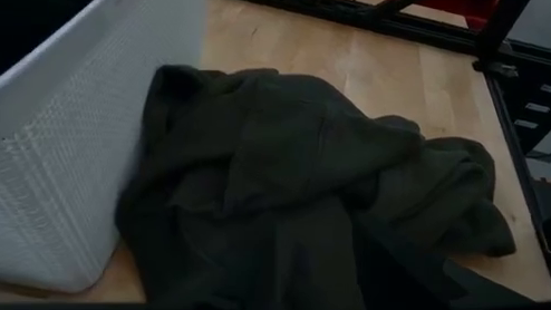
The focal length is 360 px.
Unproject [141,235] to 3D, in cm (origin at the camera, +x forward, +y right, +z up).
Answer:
(29.1, -10.8, -6.5)

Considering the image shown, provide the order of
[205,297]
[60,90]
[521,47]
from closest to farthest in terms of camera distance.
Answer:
[205,297]
[60,90]
[521,47]

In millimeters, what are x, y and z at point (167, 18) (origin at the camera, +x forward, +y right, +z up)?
(317, -93, 118)

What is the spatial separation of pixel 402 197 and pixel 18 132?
250 millimetres

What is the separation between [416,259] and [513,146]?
542 mm

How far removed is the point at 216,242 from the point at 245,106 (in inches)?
4.36

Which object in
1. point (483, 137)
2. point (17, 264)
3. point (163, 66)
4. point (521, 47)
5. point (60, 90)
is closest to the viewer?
point (60, 90)

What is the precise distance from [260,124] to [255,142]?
1.9 cm

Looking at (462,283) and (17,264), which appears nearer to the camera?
(462,283)

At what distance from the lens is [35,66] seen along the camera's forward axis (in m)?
0.156

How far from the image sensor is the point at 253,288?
0.068 m

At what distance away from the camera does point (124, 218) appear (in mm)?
299

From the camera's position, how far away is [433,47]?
69.0cm

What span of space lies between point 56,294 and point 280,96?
24.2 cm

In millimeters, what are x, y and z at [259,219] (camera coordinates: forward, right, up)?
(254, -11, -45)

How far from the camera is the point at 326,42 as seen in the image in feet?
2.106

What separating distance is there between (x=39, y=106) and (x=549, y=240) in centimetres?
47.7

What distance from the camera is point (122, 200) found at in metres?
0.299

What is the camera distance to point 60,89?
7.21 inches

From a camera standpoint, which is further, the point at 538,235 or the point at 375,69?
the point at 375,69

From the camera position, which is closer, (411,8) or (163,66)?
(163,66)

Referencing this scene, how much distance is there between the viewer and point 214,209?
0.245 metres

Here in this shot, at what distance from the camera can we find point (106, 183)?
0.269 m
